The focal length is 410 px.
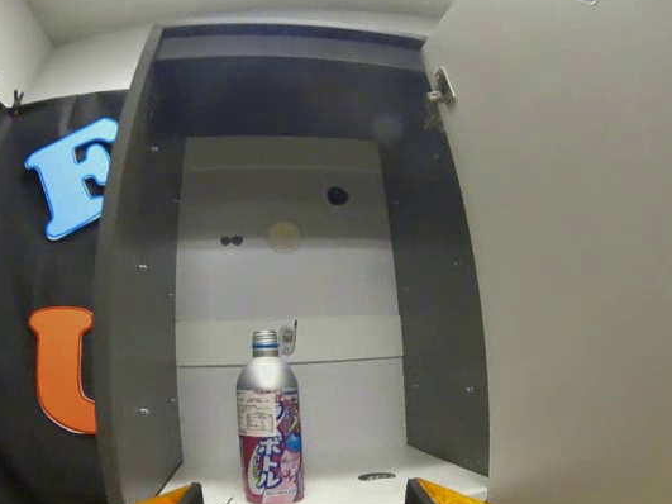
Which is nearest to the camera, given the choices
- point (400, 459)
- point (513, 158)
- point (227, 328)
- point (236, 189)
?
point (513, 158)

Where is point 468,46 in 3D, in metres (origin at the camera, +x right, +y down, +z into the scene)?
(0.145, -0.261, 0.375)

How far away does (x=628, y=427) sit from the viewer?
7.32 inches

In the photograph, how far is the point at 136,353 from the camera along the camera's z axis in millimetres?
339

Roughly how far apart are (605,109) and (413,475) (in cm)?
44.1

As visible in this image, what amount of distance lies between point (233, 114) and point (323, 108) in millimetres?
138

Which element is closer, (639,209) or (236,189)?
(639,209)

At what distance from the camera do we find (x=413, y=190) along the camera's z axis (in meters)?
0.559

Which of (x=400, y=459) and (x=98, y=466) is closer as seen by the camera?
(x=400, y=459)

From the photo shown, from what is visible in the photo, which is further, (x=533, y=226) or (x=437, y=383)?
(x=437, y=383)

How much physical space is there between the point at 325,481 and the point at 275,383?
16.8 centimetres

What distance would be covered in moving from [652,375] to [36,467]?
94.5cm

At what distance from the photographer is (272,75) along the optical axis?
0.482 m

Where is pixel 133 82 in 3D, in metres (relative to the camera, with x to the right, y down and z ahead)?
(-0.211, -0.217, 0.365)

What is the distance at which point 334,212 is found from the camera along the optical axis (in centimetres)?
65.5

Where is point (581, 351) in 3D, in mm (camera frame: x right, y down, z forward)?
(177, 73, 243)

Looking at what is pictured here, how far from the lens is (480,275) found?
0.386 metres

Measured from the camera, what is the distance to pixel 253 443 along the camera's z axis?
322mm

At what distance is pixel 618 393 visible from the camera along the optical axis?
0.663ft

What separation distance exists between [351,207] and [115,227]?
41.7 centimetres

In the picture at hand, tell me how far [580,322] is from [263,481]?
31.3 cm

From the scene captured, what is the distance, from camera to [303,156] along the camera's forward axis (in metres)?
0.683

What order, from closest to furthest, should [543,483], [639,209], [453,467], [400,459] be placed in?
[639,209]
[543,483]
[453,467]
[400,459]
